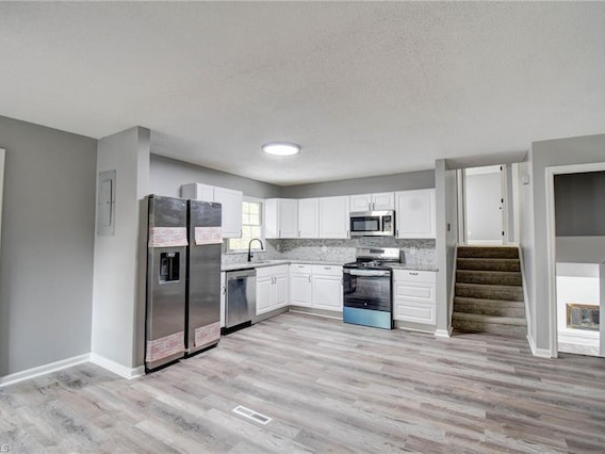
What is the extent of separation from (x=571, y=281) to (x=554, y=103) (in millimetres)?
6797

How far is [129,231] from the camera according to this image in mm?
3034

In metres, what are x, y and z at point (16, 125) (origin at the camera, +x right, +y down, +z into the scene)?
(-2.74, -0.97, 2.86)

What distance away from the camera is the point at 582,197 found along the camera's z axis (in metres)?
3.99

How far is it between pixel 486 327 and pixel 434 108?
137 inches

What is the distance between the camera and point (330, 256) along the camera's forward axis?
5.92 metres

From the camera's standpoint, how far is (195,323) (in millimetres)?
3487

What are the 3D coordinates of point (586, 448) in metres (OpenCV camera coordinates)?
(1.86, 1.45, 1.94)

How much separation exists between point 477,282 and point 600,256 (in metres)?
1.64

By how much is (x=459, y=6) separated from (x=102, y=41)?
1904 millimetres

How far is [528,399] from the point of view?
2527 mm

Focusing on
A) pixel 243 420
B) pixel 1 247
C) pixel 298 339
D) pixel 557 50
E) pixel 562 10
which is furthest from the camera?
pixel 298 339

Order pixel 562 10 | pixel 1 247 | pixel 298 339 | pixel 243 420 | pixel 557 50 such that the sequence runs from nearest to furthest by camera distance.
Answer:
pixel 562 10 → pixel 557 50 → pixel 243 420 → pixel 1 247 → pixel 298 339

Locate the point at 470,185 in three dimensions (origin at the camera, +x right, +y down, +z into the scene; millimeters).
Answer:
(4460, -1089, 7873)

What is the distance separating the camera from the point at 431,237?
4672 mm

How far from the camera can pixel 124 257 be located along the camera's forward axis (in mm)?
3077

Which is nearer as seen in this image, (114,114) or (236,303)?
(114,114)

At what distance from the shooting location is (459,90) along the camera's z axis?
7.34ft

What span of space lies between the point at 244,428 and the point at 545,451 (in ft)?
6.56

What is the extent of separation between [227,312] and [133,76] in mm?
3166

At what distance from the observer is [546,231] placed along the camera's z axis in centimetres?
342

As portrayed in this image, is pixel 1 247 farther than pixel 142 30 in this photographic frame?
Yes
